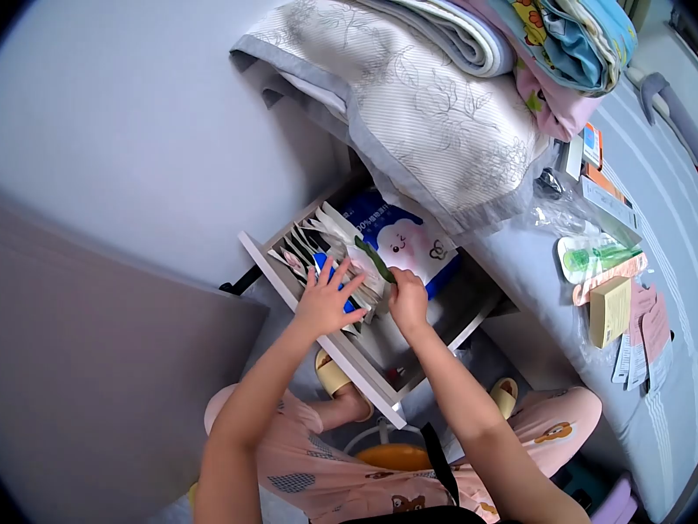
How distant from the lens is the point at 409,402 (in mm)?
683

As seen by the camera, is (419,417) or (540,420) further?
(419,417)

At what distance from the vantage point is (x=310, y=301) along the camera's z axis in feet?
1.465

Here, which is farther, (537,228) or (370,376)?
(370,376)

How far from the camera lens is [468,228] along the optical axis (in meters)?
0.320

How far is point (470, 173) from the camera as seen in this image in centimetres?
26.1

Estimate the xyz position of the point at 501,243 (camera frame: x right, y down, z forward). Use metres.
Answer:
(0.210, -0.026, 0.327)

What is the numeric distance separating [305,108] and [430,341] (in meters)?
0.441

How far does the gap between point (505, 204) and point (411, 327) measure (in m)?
0.248

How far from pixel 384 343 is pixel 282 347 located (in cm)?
34.8

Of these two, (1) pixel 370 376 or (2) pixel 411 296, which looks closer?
(2) pixel 411 296

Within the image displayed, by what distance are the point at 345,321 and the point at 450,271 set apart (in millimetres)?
310

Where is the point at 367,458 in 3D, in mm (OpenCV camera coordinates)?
(41, 441, 486)

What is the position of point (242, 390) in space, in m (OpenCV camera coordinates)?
(-0.144, 0.173, 0.312)

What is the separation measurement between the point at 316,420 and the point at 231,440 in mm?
253

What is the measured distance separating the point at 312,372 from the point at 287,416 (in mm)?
353

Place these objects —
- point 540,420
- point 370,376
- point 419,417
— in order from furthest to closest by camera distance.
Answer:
point 419,417, point 370,376, point 540,420

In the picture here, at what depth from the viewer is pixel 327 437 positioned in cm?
70.1

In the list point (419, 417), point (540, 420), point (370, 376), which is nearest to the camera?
point (540, 420)

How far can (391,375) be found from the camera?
2.069 feet

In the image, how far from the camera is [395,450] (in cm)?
48.8

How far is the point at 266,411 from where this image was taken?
314mm

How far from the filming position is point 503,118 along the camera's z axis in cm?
21.2
